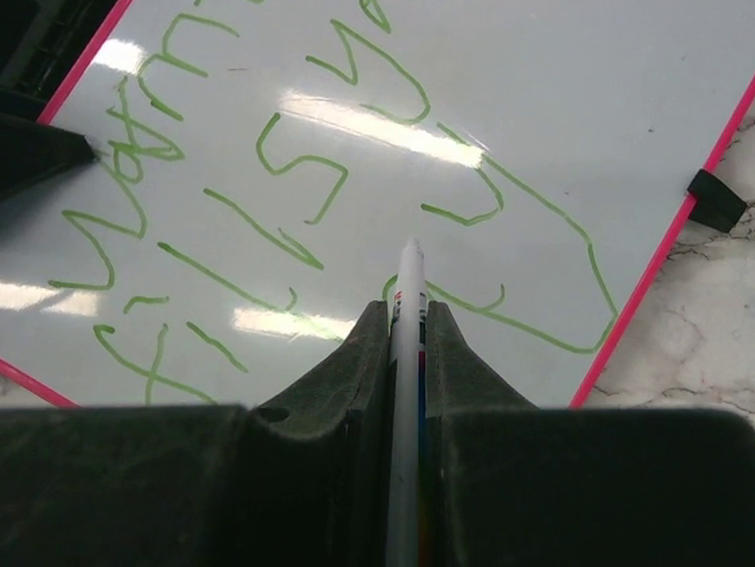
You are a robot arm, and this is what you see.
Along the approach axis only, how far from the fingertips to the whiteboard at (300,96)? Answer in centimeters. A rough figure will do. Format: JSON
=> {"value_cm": 15}
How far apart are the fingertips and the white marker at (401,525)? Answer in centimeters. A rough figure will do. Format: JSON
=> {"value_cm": 7}
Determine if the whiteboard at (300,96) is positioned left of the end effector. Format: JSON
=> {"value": true}
